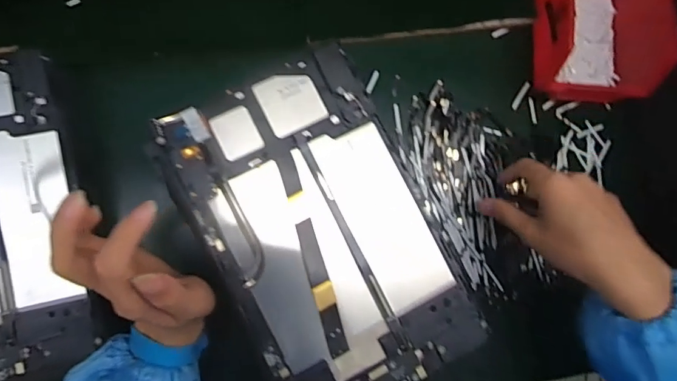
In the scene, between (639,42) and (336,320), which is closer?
(336,320)

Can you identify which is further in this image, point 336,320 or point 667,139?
point 667,139

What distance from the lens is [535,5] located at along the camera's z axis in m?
0.480

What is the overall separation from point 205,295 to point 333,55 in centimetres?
19.1

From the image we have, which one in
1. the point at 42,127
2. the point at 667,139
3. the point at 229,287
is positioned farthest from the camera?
the point at 667,139

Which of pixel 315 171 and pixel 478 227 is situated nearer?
pixel 315 171

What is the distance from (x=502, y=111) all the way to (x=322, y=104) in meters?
0.228

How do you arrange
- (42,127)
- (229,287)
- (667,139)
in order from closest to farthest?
(229,287) < (42,127) < (667,139)

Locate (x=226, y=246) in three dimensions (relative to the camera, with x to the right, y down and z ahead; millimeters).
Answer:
(-76, 38, 303)

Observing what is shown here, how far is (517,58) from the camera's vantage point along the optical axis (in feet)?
1.576

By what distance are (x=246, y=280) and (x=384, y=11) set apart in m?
0.315

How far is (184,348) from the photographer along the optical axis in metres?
0.341

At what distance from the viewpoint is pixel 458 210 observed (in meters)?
0.449

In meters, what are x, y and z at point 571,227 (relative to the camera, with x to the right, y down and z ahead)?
(0.170, 0.027, 0.344)

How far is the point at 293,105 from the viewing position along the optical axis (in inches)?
12.73

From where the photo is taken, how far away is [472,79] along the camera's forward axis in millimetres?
466

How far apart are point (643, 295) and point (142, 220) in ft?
1.087

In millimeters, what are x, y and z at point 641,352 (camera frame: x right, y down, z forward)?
(205, 110, 322)

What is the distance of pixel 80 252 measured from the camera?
0.250m

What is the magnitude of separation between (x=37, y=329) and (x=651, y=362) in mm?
435

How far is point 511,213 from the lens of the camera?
1.261 feet

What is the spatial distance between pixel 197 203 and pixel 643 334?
1.036ft

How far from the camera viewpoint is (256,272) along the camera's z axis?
1.005ft
